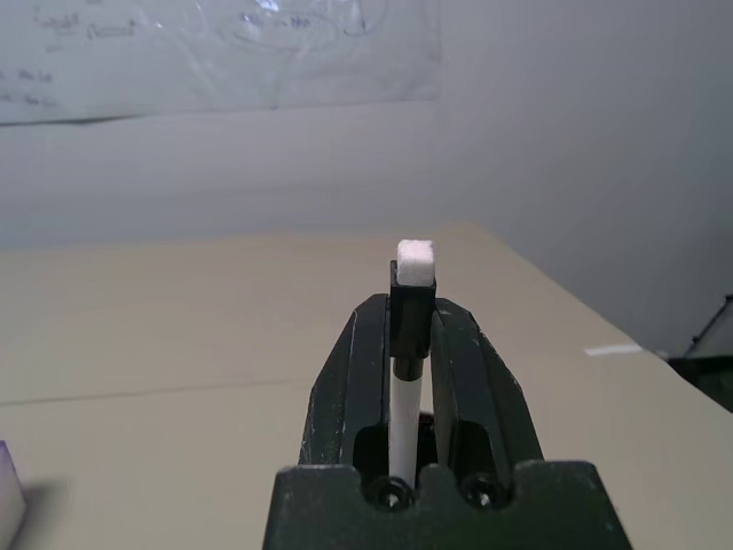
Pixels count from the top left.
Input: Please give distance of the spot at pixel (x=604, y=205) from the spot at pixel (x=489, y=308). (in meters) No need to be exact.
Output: 0.82 meters
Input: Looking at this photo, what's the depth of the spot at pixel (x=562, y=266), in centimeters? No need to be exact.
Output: 129 centimeters
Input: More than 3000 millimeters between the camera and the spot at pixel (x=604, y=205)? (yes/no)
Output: no
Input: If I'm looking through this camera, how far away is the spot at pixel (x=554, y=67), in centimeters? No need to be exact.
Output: 107 centimeters
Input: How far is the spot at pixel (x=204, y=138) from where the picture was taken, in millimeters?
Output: 1048 millimeters
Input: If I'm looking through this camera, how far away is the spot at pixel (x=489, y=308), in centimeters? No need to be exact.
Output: 62 centimeters
